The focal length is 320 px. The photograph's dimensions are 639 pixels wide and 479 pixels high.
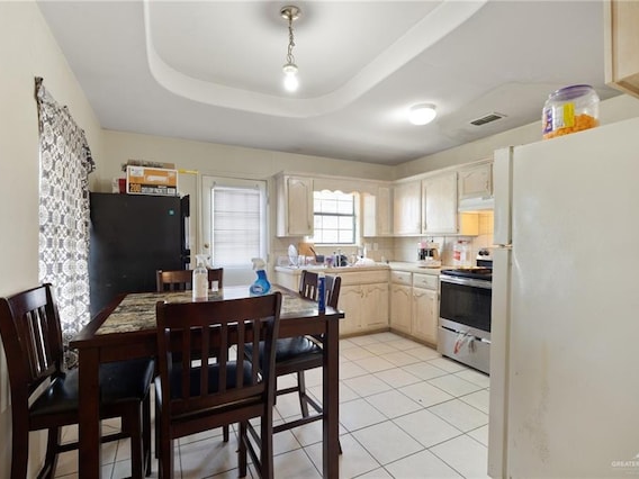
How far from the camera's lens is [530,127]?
339 centimetres

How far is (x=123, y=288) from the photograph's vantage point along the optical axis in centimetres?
272

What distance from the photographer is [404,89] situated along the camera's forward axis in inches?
103

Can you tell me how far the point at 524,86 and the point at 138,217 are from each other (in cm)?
338

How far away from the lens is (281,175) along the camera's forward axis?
4.17 metres

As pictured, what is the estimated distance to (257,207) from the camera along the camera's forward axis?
4.31 m

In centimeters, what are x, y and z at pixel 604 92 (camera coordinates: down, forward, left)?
(-123, 271, -239)

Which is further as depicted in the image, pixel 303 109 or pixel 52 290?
pixel 303 109

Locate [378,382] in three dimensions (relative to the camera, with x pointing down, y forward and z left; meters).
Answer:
(1.27, 2.82, -0.52)

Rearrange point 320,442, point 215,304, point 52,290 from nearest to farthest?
point 215,304 < point 52,290 < point 320,442

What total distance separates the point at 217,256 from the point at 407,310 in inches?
98.7

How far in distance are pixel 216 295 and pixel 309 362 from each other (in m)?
0.74

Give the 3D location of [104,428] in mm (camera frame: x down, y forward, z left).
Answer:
(1268, 2121, 1443)

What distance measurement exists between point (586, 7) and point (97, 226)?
361 cm

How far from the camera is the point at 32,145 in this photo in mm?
1633

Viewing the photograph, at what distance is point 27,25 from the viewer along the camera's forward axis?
1.59 metres

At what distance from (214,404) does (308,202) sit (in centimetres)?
312

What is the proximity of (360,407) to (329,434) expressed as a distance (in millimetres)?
851

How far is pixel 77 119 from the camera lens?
2465 mm

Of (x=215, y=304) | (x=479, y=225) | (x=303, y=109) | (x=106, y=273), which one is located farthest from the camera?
(x=479, y=225)

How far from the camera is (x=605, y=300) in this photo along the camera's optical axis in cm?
115

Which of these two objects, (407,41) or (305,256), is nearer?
(407,41)
